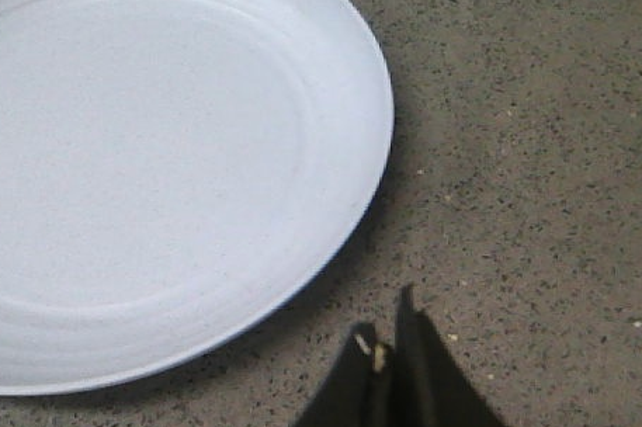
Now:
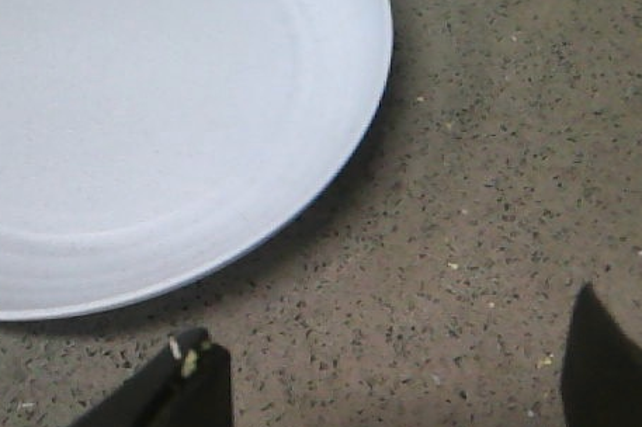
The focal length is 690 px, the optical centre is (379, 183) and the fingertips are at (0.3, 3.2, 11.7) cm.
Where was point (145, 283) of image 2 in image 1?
[152, 357]
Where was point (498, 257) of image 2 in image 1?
[496, 328]
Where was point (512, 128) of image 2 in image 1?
[508, 200]
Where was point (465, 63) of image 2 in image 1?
[463, 137]
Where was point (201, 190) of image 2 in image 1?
[208, 263]
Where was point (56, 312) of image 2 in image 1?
[68, 387]
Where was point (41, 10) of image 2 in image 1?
[58, 88]
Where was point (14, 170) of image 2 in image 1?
[29, 244]
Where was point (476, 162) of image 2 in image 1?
[475, 233]
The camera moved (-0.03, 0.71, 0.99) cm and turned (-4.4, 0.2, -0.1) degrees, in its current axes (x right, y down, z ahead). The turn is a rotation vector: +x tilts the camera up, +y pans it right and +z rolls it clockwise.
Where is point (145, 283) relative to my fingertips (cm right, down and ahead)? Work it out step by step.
In image 1: (152, 357)
Lens distortion: small
Without the rotation = (152, 357) rotated by (4.4, -0.2, 0.1) degrees = (153, 301)
Shift in y = 301 − 283 = 18 px
Pixels from centre = 301 − 183 = 118 px
Depth = (focal length × move down − pixels from centre × move ahead) / shift = (690 × 0.71 − 118 × 0.99) / 18 = (489.9 − 116.82) / 18 = 373.08 / 18 = 20.7 cm
Right of the camera = (x − centre x) × depth / focal length = (145 − 379) × 20.7 / 690 = -7.0 cm
Down from the camera = (y − centre y) × depth / focal length = (283 − 183) × 20.7 / 690 = 3.0 cm
Offset = (right, down, depth) − fingertips = (-7.0, 3.0, 20.7) − (0.3, 3.2, 11.7) = (-7.3, -0.2, 9.0) cm
Would closing now pinch that exact spot? no
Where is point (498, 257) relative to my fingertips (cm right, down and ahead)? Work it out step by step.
In image 1: (496, 328)
Lens distortion: small, but the shift is too small to rely on once the turn is undone
Depth ≈ 24.5 cm
Right of the camera = (x − centre x) × depth / focal length = (498 − 379) × 24.5 / 690 = 4.2 cm
Down from the camera = (y − centre y) × depth / focal length = (257 − 183) × 24.5 / 690 = 2.6 cm
Offset = (right, down, depth) − fingertips = (4.2, 2.6, 24.5) − (0.3, 3.2, 11.7) = (3.9, -0.6, 12.8) cm
Would closing now pinch that exact spot? no
